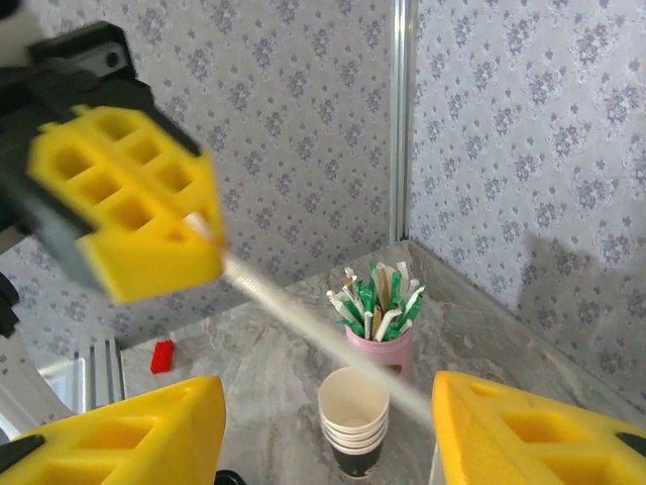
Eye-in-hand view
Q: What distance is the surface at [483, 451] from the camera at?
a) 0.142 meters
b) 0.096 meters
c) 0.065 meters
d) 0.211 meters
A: c)
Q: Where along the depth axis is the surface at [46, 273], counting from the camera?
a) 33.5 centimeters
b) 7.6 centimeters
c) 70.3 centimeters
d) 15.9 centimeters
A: c)
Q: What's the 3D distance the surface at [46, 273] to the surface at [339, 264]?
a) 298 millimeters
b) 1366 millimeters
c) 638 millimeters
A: c)
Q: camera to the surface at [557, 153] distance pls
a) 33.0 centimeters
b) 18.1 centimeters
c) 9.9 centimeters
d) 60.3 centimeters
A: d)
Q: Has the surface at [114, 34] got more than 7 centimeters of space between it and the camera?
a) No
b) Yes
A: b)
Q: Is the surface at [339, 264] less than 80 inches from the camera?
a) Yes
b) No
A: a)
